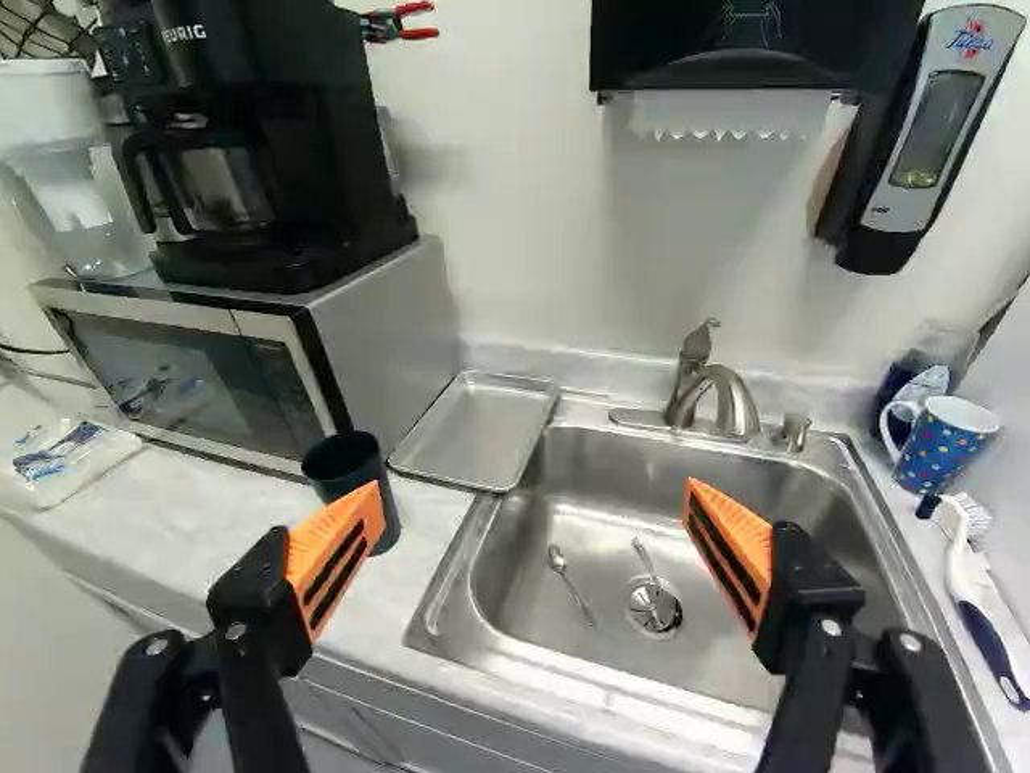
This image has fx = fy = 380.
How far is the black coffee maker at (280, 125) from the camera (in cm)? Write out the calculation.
Actual size ≈ 31.8 cm
Edges: (120, 168), (374, 101)
Size in the image = √((374 − 120)² + (168 − 101)²) = 263 px
Depth = focal length × actual size / size in the image = 380 × 31.8 / 263 = 45.9 cm
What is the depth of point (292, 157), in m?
0.486
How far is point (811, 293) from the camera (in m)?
0.659
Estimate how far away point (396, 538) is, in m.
0.562
